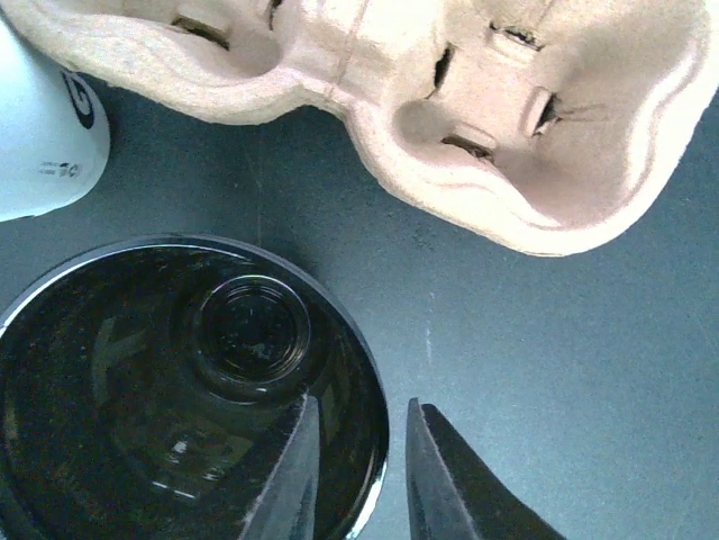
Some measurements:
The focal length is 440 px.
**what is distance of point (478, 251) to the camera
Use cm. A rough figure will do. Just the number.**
19

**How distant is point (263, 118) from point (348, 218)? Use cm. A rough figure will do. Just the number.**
6

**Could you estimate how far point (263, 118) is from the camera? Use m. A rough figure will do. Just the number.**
0.14

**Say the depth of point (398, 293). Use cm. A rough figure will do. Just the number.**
19

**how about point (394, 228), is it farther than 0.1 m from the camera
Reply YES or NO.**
YES

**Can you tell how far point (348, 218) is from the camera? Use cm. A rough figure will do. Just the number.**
19

